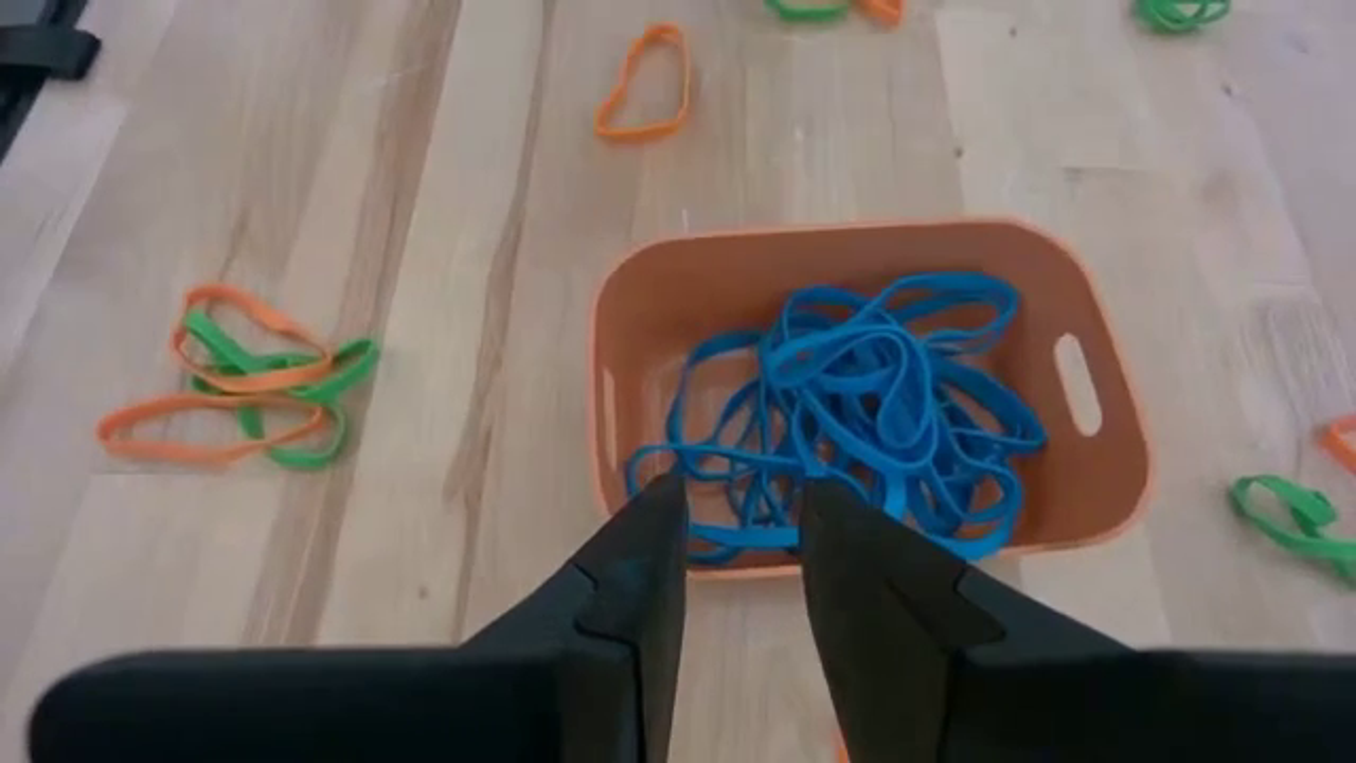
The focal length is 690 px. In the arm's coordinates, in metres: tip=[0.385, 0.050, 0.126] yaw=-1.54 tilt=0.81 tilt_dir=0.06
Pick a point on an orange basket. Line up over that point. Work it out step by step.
Orange basket: at (700, 287)
Spot straight below the gripper: (726, 612)
Gap right in the picture ≈ -0.007 m
Gap up in the picture ≈ 0.100 m
Picture right, in the arm's axes = (cos(yaw), sin(yaw)) = (cos(-1.54), sin(-1.54)) = (0.031, -1.000)
Picture up, in the arm's axes = (-sin(yaw), cos(yaw)) = (1.000, 0.031)
Move = gap right × picture right + gap up × picture up = -0.007 × (0.031, -1.000) + 0.100 × (1.000, 0.031) = (0.100, 0.010) m
Goal = tip + move = (0.385, 0.050) + (0.100, 0.010) = (0.485, 0.060) m
Length of the move = √(0.100² + 0.010²) = 0.100 m
Lined up before the move (within 0.02 m)? 0.100 ≥ 0.02, so no
